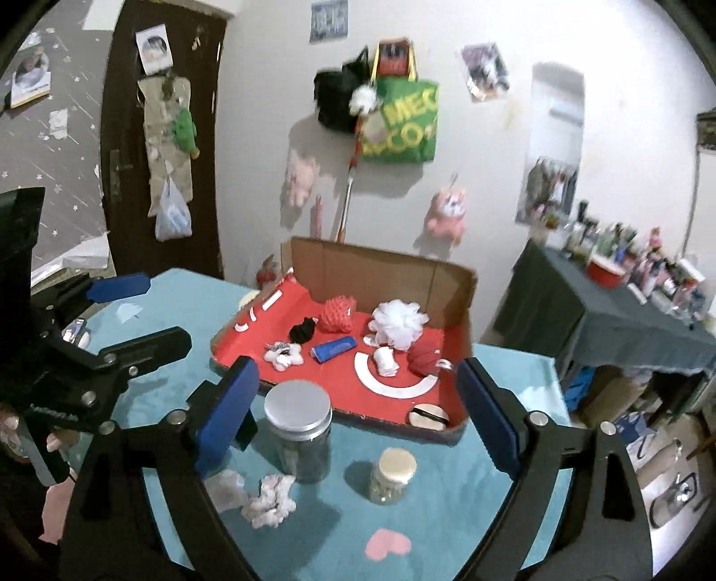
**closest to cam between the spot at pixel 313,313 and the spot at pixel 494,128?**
spot at pixel 313,313

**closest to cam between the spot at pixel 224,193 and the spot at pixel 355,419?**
spot at pixel 355,419

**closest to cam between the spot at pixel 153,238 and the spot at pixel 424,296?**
spot at pixel 424,296

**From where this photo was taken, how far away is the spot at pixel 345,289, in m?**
0.545

